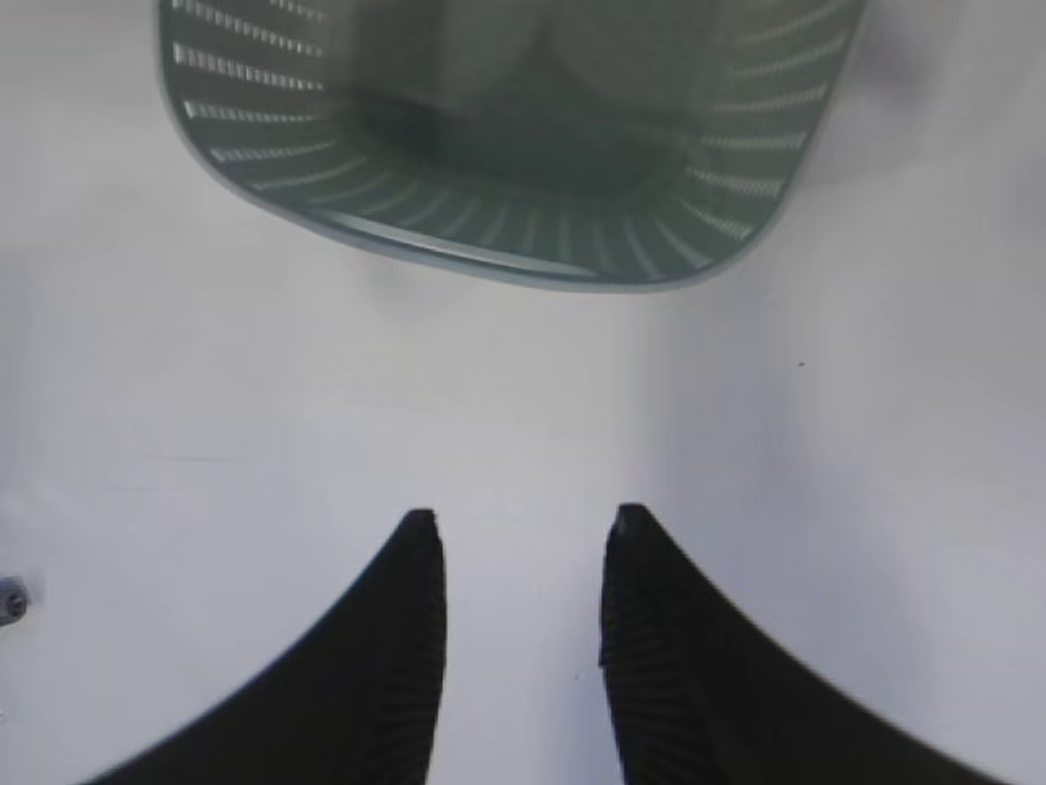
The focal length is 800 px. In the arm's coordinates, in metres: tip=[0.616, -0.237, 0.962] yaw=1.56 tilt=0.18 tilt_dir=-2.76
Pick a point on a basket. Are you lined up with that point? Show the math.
Basket: at (489, 228)
Where the gripper would land: (542, 316)
Error right in the picture ≈ -0.014 m
Error up in the picture ≈ 0.034 m
Picture right, in the arm's axes = (cos(yaw), sin(yaw)) = (cos(1.56), sin(1.56)) = (0.011, 1.000)
Picture up, in the arm's axes = (-sin(yaw), cos(yaw)) = (-1.000, 0.011)
Move = error right × picture right + error up × picture up = -0.014 × (0.011, 1.000) + 0.034 × (-1.000, 0.011) = (-0.034, -0.014) m
Goal = tip + move = (0.616, -0.237) + (-0.034, -0.014) = (0.582, -0.251) m
Distance to move = √((-0.034)² + (-0.014)²) = 0.037 m
Lined up (within 0.02 m)? 0.037 ≥ 0.02, so no
